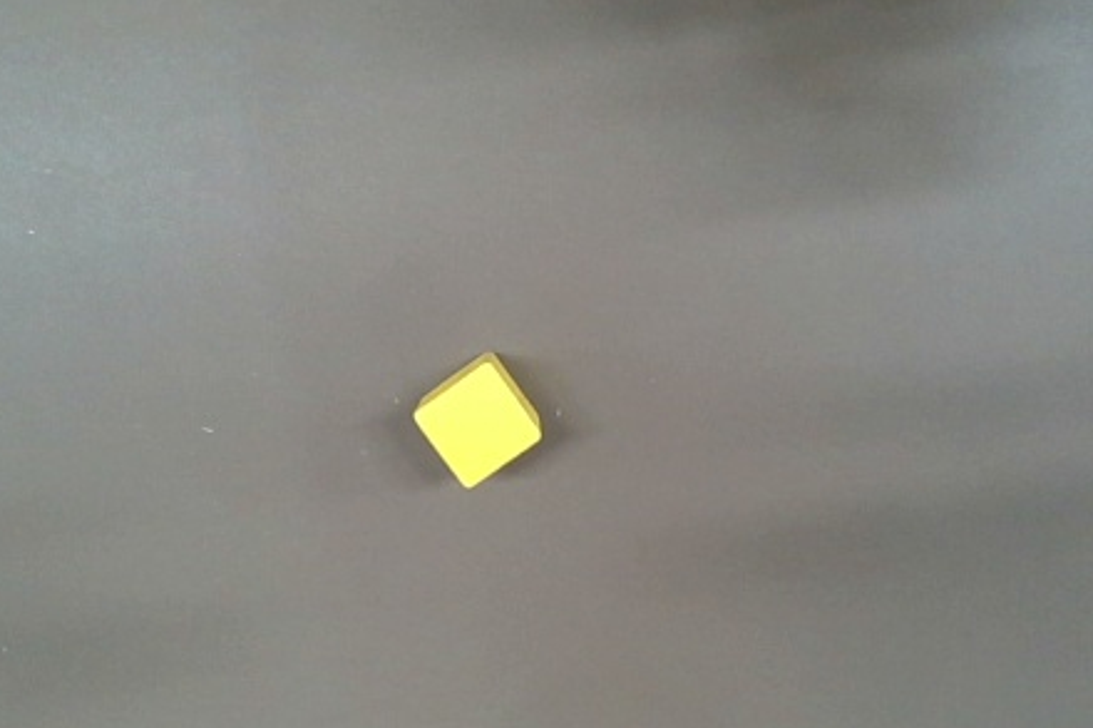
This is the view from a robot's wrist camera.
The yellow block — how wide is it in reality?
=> About 5.2cm.
